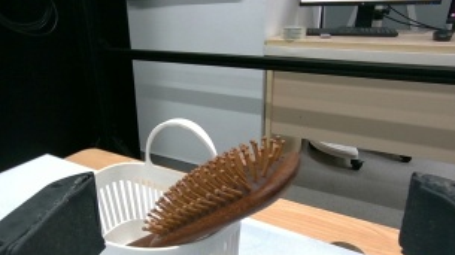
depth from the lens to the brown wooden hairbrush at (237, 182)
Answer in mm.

197 millimeters.

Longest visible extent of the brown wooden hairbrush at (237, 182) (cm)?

Around 12.4 centimeters long.

